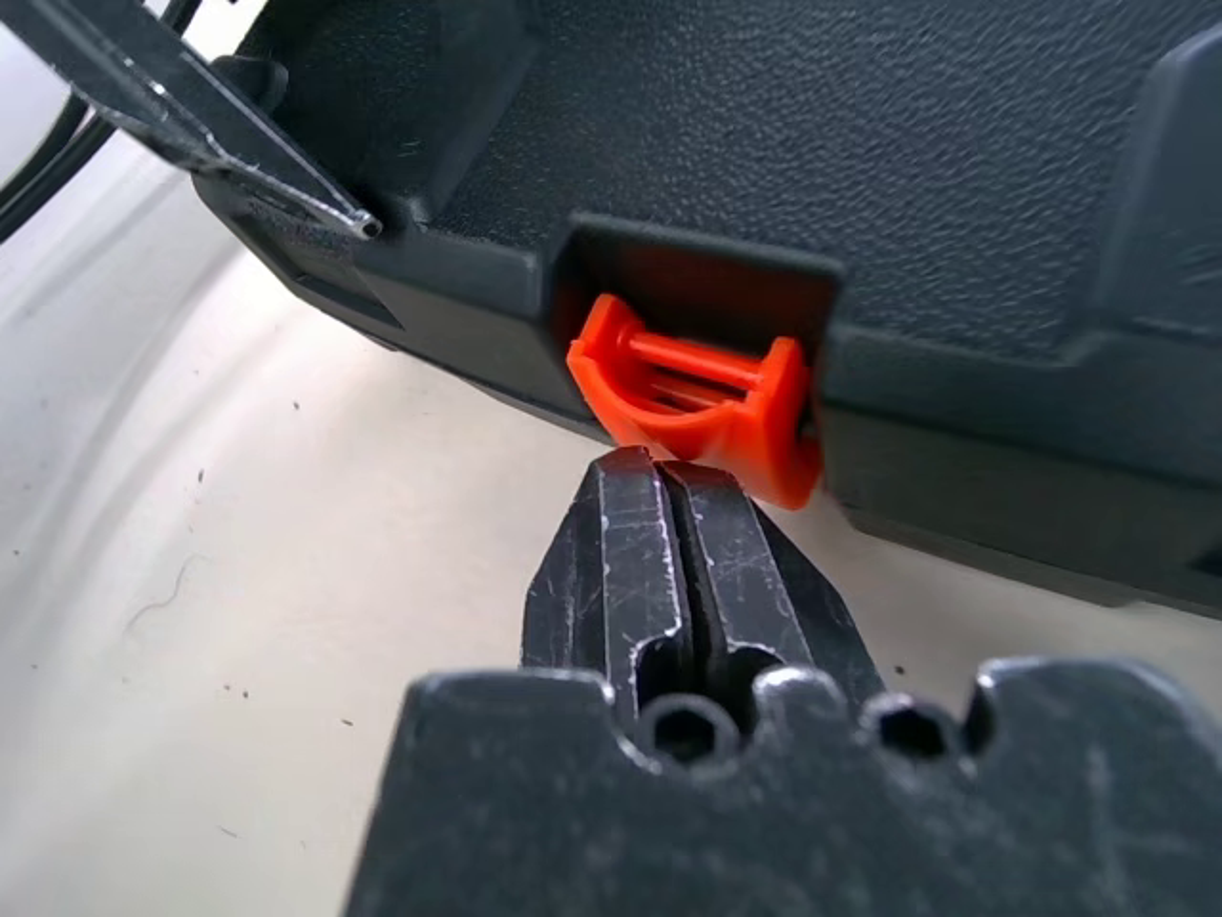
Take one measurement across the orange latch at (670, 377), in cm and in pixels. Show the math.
Actual span ≈ 3.0 cm
Opposite edges: (573, 340), (801, 428)
Apparent span = √((801 − 573)² + (428 − 340)²) = 244 px
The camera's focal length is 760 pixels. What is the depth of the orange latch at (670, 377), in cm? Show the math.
Depth = focal length × actual span ÷ apparent span = 760 × 3.0 ÷ 244 = 9.3 cm
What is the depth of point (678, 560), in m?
0.072
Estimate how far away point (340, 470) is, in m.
0.165
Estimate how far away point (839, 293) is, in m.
0.074
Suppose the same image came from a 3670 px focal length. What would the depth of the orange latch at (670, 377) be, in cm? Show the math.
Depth = focal length × actual span ÷ apparent span = 3670 × 3.0 ÷ 244 = 45.1 cm
